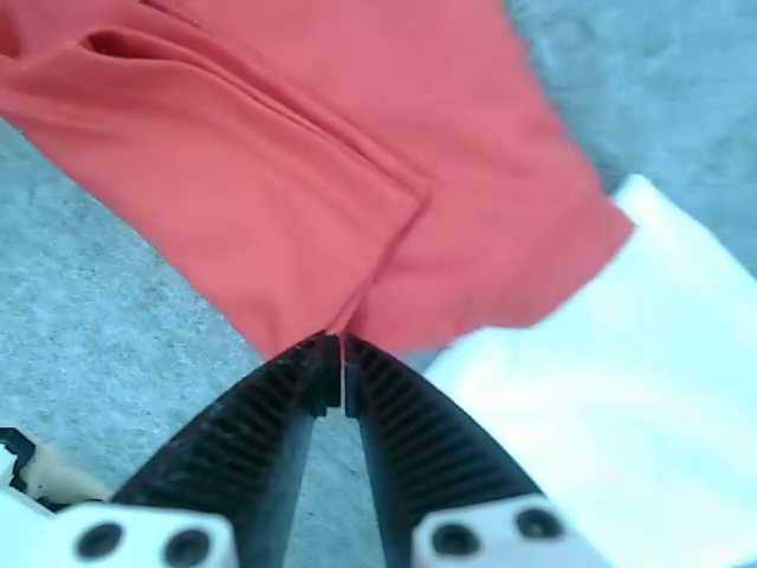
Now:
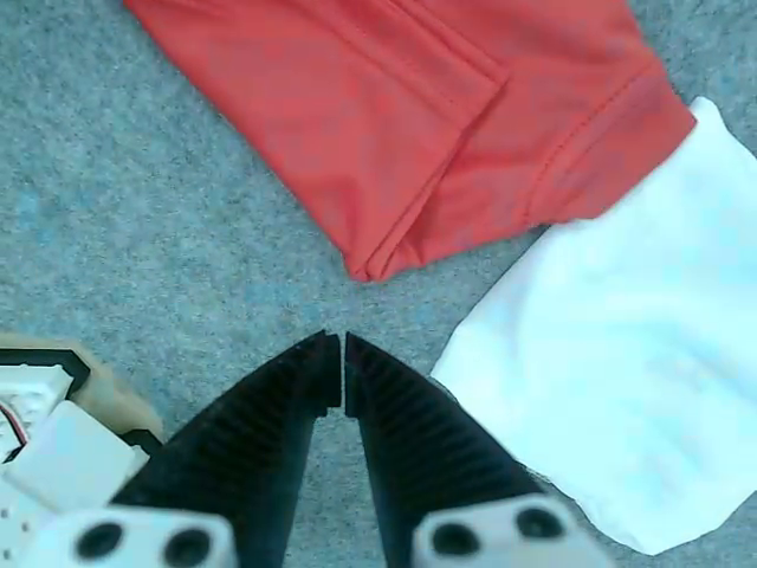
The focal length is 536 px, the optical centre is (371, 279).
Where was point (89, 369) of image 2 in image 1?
[34, 445]
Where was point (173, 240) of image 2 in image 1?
[95, 328]
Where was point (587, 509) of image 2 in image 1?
out of view
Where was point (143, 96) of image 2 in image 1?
[43, 192]
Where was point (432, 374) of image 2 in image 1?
hidden
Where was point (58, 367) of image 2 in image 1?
[1, 446]
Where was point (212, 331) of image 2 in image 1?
[147, 412]
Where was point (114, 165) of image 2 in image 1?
[24, 259]
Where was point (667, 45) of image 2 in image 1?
[600, 116]
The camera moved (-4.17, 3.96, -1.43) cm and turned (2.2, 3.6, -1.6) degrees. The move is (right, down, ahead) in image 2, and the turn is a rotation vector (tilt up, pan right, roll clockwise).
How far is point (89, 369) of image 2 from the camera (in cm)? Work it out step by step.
Match in image 1: (34, 445)
Lens distortion: small
Without the rotation = (34, 445) rotated by (-2.2, -3.6, 1.6) degrees = (-25, 465)
Shift in x = -25 − 89 = -114 px
Pixels from centre = -25 − 371 = -396 px
Depth = (focal length × move right − pixels from centre × move ahead) ÷ shift = (536 × (-4.17) − (-396) × (-1.43)) ÷ (-114) = (-2235.12 − 566.28) ÷ (-114) = -2801.4 ÷ (-114) = 24.6 cm
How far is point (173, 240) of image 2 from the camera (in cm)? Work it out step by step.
Match in image 1: (95, 328)
Lens distortion: small
Without the rotation = (95, 328) rotated by (-2.2, -3.6, 1.6) degrees = (48, 342)
Shift in x = 48 − 173 = -125 px
Pixels from centre = 48 − 371 = -323 px
Depth = (focal length × move right − pixels from centre × move ahead) ÷ shift = (536 × (-4.17) − (-323) × (-1.43)) ÷ (-125) = (-2235.12 − 461.89) ÷ (-125) = -2697.01 ÷ (-125) = 21.6 cm
